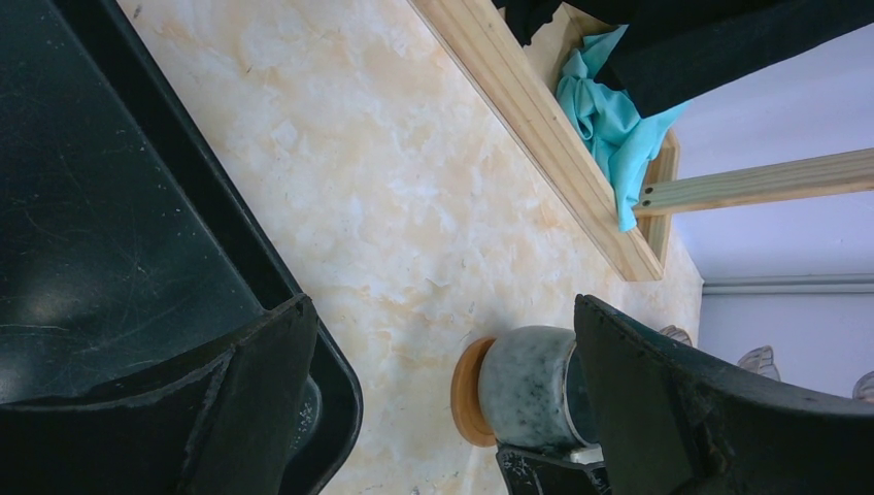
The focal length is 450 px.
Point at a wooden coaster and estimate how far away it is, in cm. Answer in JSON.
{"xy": [471, 425], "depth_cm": 35.6}
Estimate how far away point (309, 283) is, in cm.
27.2
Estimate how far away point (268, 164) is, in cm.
26.0
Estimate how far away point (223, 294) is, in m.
0.235
